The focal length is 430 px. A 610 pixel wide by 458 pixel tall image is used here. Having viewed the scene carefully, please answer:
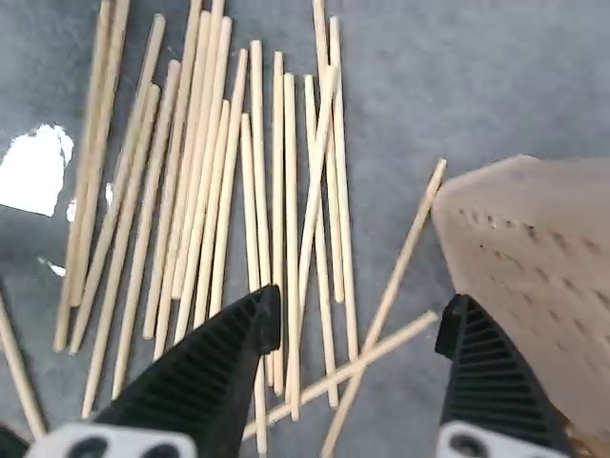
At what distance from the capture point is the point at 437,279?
0.259 meters

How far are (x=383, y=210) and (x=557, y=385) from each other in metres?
0.121

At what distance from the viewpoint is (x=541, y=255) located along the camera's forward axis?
0.158 meters

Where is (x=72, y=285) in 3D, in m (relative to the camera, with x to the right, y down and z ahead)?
(-0.135, 0.032, 0.242)

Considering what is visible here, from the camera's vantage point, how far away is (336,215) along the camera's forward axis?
0.250 m

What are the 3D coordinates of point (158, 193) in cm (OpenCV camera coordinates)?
(-8.7, -2.0, 24.0)

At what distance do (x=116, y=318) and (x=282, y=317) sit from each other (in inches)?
3.73

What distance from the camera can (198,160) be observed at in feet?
0.770

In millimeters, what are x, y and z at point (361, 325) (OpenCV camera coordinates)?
(29, 58, 259)

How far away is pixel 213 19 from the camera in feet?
0.754

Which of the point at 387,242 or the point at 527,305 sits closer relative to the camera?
the point at 527,305

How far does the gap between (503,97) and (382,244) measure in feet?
0.359

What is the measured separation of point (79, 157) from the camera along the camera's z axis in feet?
0.773

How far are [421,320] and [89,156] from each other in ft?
0.690

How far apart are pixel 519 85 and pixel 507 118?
2.0 cm

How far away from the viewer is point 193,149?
0.234 meters

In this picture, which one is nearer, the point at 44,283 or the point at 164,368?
the point at 164,368

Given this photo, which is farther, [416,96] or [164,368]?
[416,96]

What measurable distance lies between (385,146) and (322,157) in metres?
0.037

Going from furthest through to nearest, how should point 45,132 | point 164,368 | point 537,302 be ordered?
point 45,132 > point 537,302 > point 164,368

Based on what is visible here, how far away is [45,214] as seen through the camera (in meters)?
0.238

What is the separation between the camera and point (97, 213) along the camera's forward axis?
24.0 cm

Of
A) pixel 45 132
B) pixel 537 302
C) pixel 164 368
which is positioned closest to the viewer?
pixel 164 368
